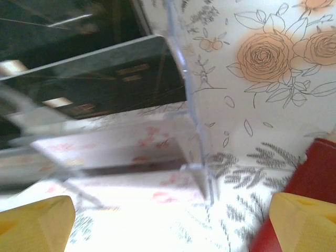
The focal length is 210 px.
distance left right from fingers to the red card holder located at 309,179?
Answer:
I'd say 8.6 centimetres to the right.
If the gripper moves 1 centimetre in the direction it points, is it still short of the red card holder located at 309,179, or not?
Answer:
Yes.
